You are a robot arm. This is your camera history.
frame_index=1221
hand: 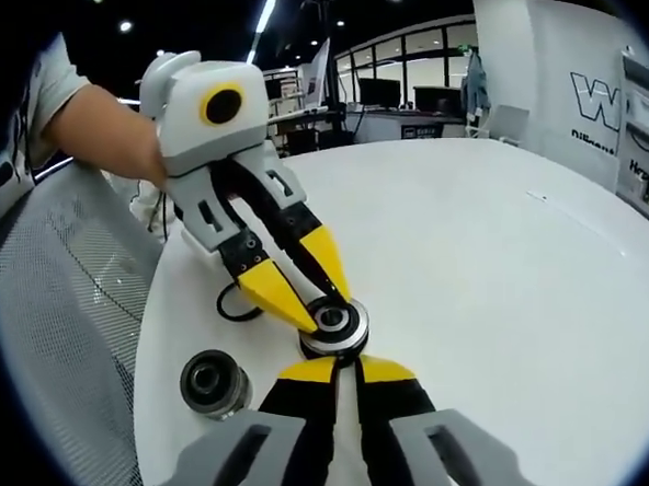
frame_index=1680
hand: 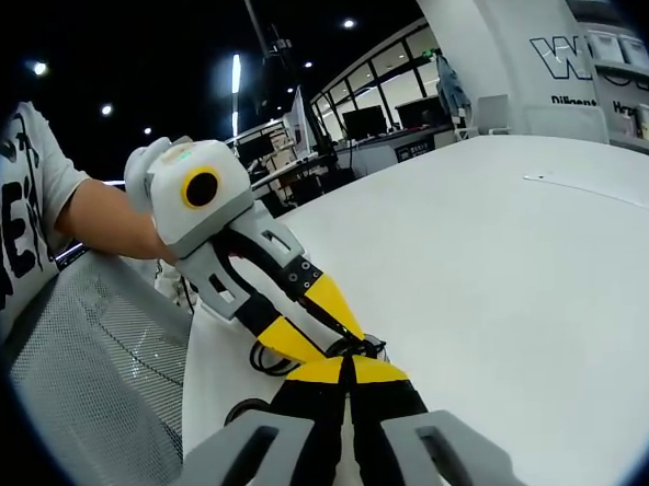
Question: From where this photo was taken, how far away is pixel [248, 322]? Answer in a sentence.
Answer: From where the picture was taken, pixel [248, 322] is about 132mm away.

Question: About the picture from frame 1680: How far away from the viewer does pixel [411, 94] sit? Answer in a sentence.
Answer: The camera is separated from pixel [411, 94] by 2465mm.

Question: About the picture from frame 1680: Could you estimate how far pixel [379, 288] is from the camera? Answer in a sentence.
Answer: The estimated depth of pixel [379, 288] from the camera is 210mm.

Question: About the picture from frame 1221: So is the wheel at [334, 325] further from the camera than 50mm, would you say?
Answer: Yep.

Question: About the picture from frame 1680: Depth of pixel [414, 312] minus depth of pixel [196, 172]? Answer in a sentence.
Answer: How much farther pixel [414, 312] is than pixel [196, 172] from the camera: 41mm.

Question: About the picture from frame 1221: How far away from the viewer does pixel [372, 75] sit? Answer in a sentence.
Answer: From where the picture was taken, pixel [372, 75] is about 2998mm away.

